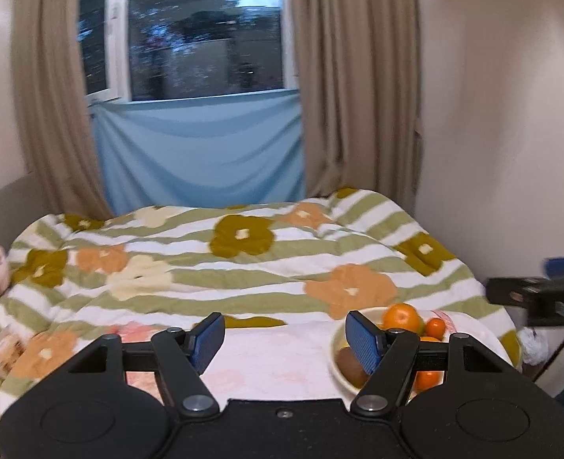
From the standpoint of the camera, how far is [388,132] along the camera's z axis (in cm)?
138.6

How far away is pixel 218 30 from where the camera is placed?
1.267m

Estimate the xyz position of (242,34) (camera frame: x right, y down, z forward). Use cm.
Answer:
(-20.9, -102.5, 129.6)

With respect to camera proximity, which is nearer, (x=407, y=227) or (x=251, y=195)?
(x=407, y=227)

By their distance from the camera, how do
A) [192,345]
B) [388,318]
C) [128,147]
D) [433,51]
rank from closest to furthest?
[192,345]
[388,318]
[433,51]
[128,147]

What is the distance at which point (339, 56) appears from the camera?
43.94 inches

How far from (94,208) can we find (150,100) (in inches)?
25.55

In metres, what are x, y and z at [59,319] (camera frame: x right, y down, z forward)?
(-0.741, 0.280, 0.738)

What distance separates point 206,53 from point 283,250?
1.121 meters

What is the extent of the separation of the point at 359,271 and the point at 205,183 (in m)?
1.004

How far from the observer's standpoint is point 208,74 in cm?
136.1

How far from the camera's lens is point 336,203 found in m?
1.359

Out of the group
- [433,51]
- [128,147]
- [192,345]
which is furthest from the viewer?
[128,147]

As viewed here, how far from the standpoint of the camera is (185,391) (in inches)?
2.49

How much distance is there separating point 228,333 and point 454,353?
46.0cm

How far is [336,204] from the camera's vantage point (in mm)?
1355

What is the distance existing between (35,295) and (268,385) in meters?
0.884

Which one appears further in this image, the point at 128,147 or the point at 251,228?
the point at 128,147

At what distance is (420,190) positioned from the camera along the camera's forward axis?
4.807 feet

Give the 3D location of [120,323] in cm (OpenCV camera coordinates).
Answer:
(-48.5, 27.2, 75.4)

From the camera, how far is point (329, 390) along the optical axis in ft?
1.218

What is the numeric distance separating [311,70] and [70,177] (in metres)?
1.336

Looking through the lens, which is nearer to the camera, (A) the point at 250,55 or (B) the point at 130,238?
(B) the point at 130,238
